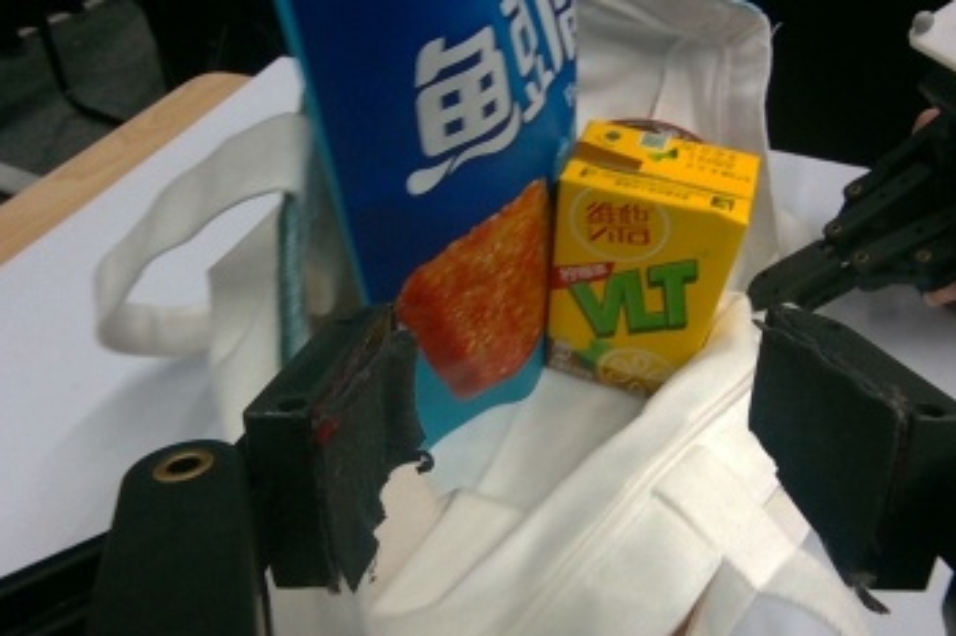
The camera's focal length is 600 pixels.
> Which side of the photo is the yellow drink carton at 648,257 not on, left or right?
Left.
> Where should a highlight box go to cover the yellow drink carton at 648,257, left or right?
Right.
